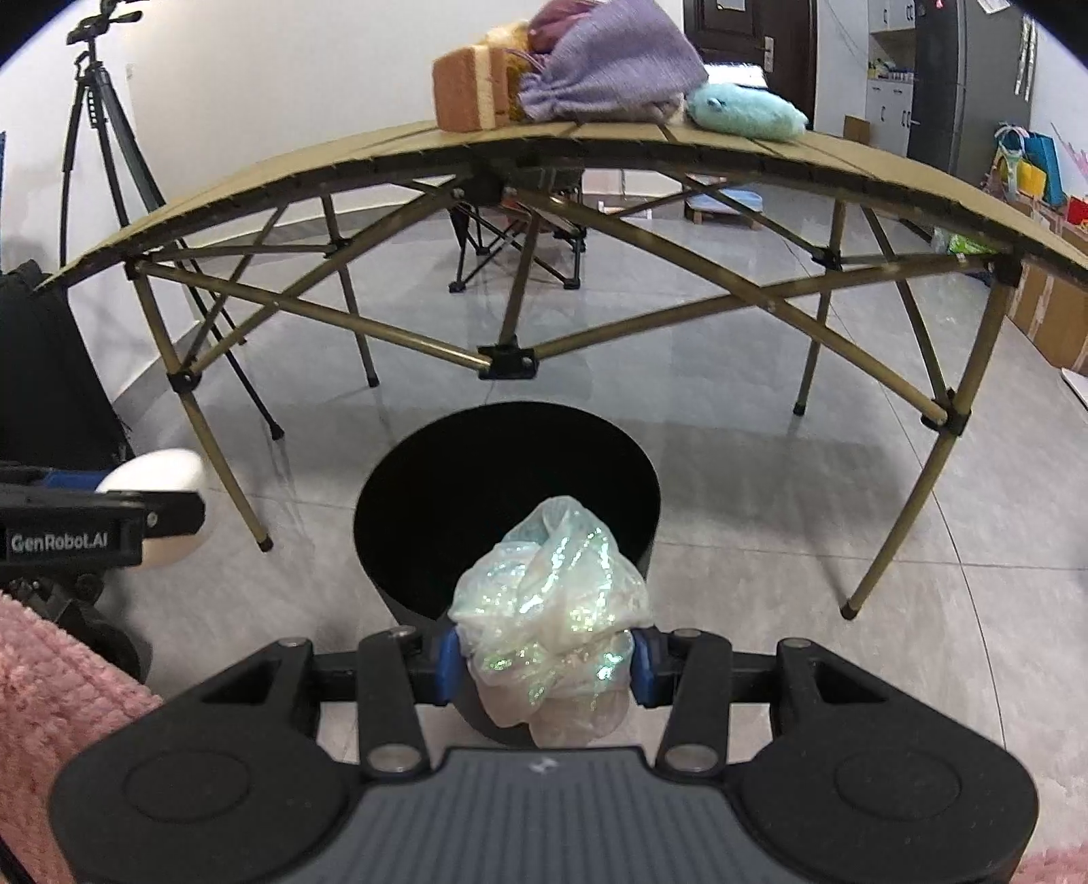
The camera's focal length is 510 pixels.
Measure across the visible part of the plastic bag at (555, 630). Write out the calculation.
Physical span ≈ 4.6 cm
Endpoints: (477, 685), (638, 574)
Span in pixels = √((638 - 477)² + (685 - 574)²) = 196 px
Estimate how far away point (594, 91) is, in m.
0.281
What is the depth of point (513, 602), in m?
0.110
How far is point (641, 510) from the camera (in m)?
0.383
